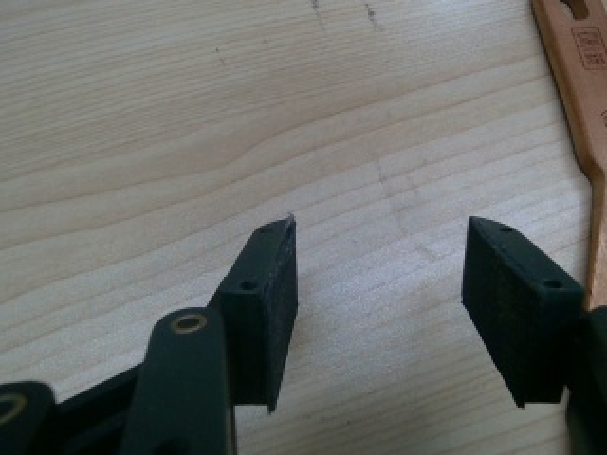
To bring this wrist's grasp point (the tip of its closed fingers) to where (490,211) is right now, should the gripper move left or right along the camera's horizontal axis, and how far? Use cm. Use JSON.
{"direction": "right", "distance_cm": 4.3}

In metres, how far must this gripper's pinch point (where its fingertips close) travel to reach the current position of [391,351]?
0.03

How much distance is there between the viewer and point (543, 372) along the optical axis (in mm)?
70

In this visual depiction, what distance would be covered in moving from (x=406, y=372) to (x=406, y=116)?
89 millimetres

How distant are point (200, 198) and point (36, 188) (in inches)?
2.25

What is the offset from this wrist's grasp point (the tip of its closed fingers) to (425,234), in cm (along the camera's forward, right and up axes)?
(2.0, 2.1, 0.5)

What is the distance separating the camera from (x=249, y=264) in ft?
0.26

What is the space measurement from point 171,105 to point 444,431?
0.14 meters

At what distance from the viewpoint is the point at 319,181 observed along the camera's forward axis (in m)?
0.14

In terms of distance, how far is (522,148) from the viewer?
0.14 meters

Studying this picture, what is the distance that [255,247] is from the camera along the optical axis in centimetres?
8.6

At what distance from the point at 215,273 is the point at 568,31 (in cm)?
15.8

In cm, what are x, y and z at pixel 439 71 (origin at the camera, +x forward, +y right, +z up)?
(15.5, 5.3, 6.1)

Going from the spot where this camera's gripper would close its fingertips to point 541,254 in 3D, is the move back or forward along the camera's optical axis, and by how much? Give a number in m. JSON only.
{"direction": "back", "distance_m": 0.036}

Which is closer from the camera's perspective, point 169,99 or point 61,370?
point 61,370

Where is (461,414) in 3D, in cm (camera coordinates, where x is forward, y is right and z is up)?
(11.3, 4.5, -5.3)

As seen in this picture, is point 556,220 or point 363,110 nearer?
point 556,220

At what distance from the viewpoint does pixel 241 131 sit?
152 millimetres

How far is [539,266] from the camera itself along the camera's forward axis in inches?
2.85

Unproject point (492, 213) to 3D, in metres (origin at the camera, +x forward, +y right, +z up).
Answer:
(0.133, 0.064, 0.005)

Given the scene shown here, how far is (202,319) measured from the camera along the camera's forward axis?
0.07 m

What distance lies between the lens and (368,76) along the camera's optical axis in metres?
0.16

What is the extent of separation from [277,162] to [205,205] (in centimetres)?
2.9

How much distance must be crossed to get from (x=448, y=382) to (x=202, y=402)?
0.09 meters

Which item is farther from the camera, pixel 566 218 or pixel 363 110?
pixel 363 110
